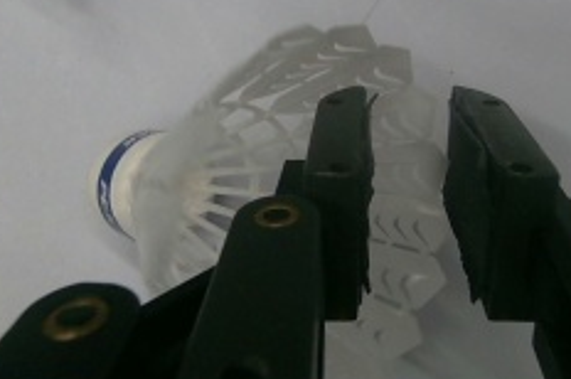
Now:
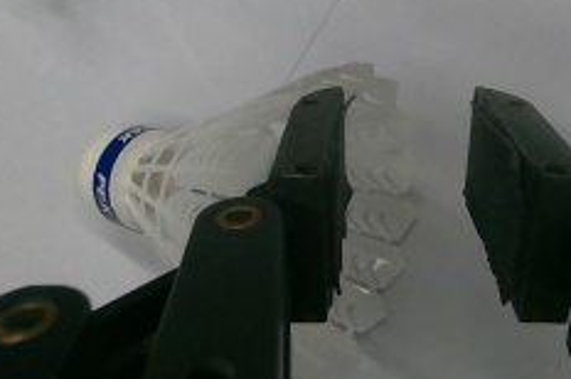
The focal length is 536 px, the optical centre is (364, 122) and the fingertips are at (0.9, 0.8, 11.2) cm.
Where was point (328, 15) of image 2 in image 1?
[366, 16]
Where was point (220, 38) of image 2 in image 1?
[248, 37]
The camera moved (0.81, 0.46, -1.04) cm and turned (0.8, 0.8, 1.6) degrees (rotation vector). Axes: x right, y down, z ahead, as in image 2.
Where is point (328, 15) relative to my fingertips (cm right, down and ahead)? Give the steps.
Match in image 1: (366, 16)
Lens distortion: small
With the camera's turn undone = (366, 16) rotated by (-0.8, -0.8, -1.6) degrees = (356, 24)
Disparity in x = 356 - 328 = 28 px
Pixels from centre = 356 - 364 = -8 px
Depth = (focal length × move right - pixels from centre × move ahead) / disparity = (536 × 0.81 - (-8) × (-1.04)) / 28 = (434.16 - 8.32) / 28 = 425.84 / 28 = 15.2 cm
Right of the camera = (x - centre x) × depth / focal length = (328 - 364) × 15.2 / 536 = -1.0 cm
Down from the camera = (y - centre y) × depth / focal length = (15 - 122) × 15.2 / 536 = -3.0 cm
Offset = (right, down, depth) - fingertips = (-1.0, -3.0, 15.2) - (0.9, 0.8, 11.2) = (-1.9, -3.8, 4.0) cm
If I closed now, would that point be between the fingertips? no
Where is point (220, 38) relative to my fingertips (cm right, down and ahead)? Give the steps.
Match in image 1: (248, 37)
Lens distortion: small
With the camera's turn undone = (248, 37) rotated by (-0.8, -0.8, -1.6) degrees = (238, 48)
Disparity in x = 238 - 220 = 18 px
Pixels from centre = 238 - 364 = -126 px
Depth = (focal length × move right - pixels from centre × move ahead) / disparity = (536 × 0.81 - (-126) × (-1.04)) / 18 = (434.16 - 131.04) / 18 = 303.12 / 18 = 16.8 cm
Right of the camera = (x - centre x) × depth / focal length = (220 - 364) × 16.8 / 536 = -4.5 cm
Down from the camera = (y - centre y) × depth / focal length = (38 - 122) × 16.8 / 536 = -2.6 cm
Offset = (right, down, depth) - fingertips = (-4.5, -2.6, 16.8) - (0.9, 0.8, 11.2) = (-5.4, -3.4, 5.6) cm
If I closed now, would that point be between the fingertips? no
